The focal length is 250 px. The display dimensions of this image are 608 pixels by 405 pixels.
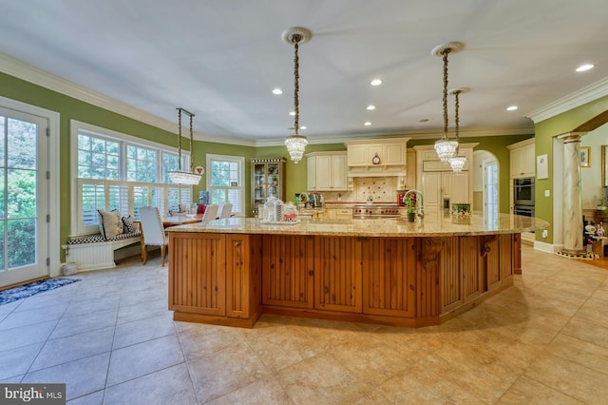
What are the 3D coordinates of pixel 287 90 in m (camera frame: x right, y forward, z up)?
(-0.25, 3.77, 1.70)

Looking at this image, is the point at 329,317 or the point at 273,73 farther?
the point at 273,73

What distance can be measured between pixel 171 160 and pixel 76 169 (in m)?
1.99

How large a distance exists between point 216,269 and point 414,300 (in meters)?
1.75

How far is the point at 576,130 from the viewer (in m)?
4.17

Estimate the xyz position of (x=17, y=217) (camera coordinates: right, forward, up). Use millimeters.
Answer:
(-3557, 3078, -183)

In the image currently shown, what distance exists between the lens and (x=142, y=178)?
16.0 ft

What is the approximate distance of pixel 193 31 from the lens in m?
2.39

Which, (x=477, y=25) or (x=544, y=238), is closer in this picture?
(x=477, y=25)

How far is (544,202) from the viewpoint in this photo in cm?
475

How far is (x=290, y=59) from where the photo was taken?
2883mm

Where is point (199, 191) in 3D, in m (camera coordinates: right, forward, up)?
(-2.65, 6.25, 0.28)

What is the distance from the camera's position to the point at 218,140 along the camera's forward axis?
6.54 m

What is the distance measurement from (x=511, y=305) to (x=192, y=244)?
3.26 metres

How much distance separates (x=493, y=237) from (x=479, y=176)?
284 inches

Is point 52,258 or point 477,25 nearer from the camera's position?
point 477,25

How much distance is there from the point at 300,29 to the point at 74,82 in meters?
3.41

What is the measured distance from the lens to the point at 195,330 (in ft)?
7.00

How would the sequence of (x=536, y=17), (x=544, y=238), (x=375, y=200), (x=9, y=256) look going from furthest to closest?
(x=375, y=200) → (x=544, y=238) → (x=9, y=256) → (x=536, y=17)

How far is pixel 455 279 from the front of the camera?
2.33m

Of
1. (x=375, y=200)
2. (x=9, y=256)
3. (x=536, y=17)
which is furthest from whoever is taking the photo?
(x=375, y=200)

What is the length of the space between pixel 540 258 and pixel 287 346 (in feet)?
16.1

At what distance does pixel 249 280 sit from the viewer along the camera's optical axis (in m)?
2.14
